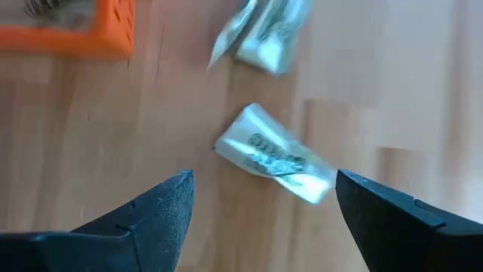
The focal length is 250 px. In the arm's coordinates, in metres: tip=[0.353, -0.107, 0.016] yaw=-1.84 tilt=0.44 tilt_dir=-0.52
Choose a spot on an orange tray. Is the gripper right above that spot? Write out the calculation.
Orange tray: pixel (106, 41)
Going straight down, the gripper lands at: (262, 175)
Gap right in the image ≈ -0.065 m
Gap up in the image ≈ 0.054 m
Image right, in the arm's axes = (cos(yaw), sin(yaw)) = (cos(-1.84), sin(-1.84)) = (-0.266, -0.964)
Image up, in the arm's axes = (-sin(yaw), cos(yaw)) = (0.964, -0.266)
Move = gap right · image right + gap up · image up = -0.065 · (-0.266, -0.964) + 0.054 · (0.964, -0.266) = (0.069, 0.048) m
Target = tip + move = (0.353, -0.107) + (0.069, 0.048) = (0.422, -0.059) m
Distance to move = √(0.069² + 0.048²) = 0.084 m
Lined up (within 0.02 m)? 0.084 ≥ 0.02, so no
